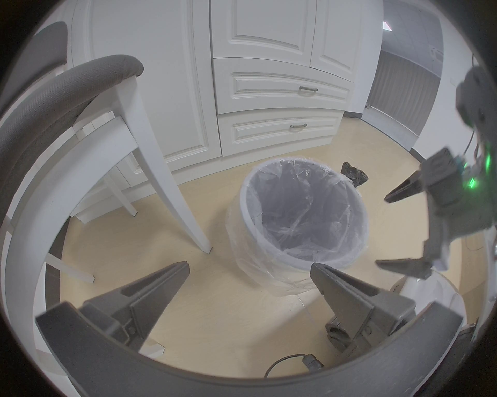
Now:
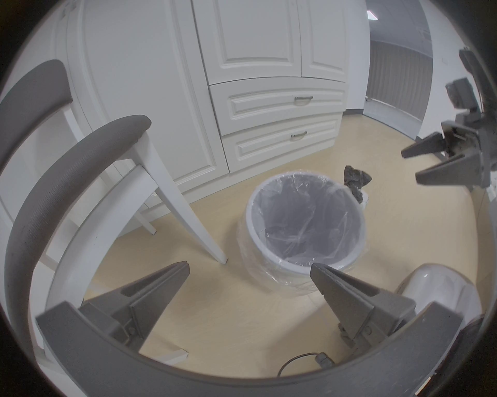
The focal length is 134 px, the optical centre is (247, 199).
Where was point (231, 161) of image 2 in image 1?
[225, 144]
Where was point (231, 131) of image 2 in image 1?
[230, 110]
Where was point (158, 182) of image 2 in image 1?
[138, 142]
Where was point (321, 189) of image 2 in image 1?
[322, 179]
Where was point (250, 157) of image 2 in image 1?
[245, 142]
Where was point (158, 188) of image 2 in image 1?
[138, 150]
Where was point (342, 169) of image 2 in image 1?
[340, 165]
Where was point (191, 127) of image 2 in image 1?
[186, 101]
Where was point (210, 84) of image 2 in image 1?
[214, 58]
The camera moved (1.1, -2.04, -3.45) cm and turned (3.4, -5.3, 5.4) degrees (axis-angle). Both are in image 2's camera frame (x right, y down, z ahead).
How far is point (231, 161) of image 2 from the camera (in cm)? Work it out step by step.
Same point in image 1: (225, 144)
Lens distortion: small
With the camera's turn undone = (225, 144) rotated by (-3.4, 5.3, -5.4) degrees = (233, 155)
Parallax in y = 155 - 161 = -6 px, too small to triangulate
Depth by eye: about 57.2 cm
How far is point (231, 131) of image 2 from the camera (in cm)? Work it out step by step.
Same point in image 1: (230, 110)
Lens distortion: too large to triangulate
Depth by eye: about 47.0 cm
